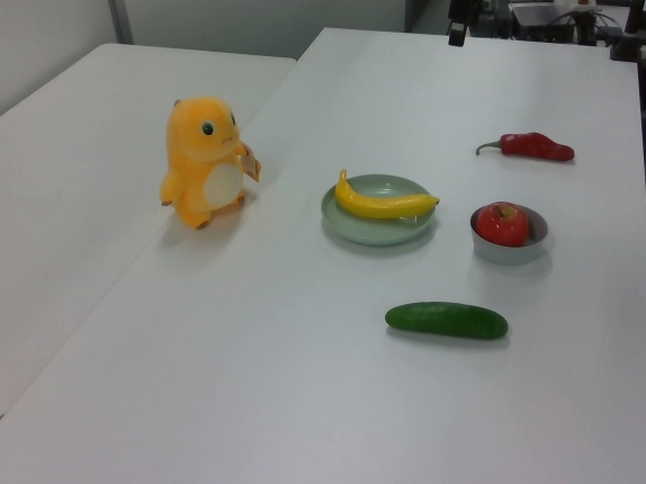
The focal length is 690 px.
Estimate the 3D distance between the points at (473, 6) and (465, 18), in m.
0.04
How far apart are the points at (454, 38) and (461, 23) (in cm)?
2.6
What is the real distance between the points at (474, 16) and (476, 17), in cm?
0.4
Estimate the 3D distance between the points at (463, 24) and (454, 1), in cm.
4.0
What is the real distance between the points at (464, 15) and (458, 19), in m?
0.01
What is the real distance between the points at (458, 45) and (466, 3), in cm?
7.3
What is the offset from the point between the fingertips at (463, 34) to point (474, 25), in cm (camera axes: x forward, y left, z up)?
2.9, -2.5, 2.2
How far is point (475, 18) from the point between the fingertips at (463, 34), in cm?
4.5
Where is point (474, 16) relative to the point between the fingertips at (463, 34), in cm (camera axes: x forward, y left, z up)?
2.2, -2.3, 3.3
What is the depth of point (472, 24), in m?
1.07
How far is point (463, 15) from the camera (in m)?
0.95
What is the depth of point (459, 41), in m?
0.99
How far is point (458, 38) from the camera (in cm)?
98.6
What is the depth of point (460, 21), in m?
0.97
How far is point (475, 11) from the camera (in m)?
1.05
